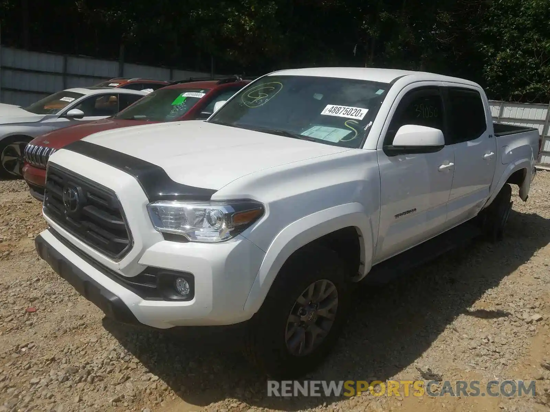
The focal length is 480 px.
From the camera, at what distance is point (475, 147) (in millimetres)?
4266

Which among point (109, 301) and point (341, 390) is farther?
point (341, 390)

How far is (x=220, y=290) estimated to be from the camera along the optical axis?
2291mm

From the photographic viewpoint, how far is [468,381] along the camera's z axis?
3139 millimetres

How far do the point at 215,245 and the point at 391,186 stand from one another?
142 cm

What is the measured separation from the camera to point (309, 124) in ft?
11.3

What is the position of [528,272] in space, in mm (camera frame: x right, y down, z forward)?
(2606, 685, 4969)

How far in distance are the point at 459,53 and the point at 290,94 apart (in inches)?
751

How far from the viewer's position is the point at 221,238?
2.32 metres

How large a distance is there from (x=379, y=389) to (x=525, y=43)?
60.4 feet

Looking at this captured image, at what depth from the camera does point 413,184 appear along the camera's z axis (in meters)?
3.40

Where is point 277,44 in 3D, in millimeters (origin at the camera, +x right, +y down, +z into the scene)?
(75, -5417, 16203)

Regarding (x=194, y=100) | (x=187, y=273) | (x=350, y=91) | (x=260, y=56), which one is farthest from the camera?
(x=260, y=56)

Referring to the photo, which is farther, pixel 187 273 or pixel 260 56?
pixel 260 56

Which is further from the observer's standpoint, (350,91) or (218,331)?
(350,91)

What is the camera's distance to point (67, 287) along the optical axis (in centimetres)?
391

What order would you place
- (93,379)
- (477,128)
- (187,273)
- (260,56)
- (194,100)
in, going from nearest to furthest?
(187,273) → (93,379) → (477,128) → (194,100) → (260,56)

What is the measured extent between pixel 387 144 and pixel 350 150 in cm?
33

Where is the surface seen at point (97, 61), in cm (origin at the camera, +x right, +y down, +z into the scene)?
(-559, -457, 1522)

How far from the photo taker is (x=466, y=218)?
4641 mm

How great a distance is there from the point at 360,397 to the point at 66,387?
1.73 meters

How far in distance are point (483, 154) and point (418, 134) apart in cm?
162

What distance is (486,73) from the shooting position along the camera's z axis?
1891cm
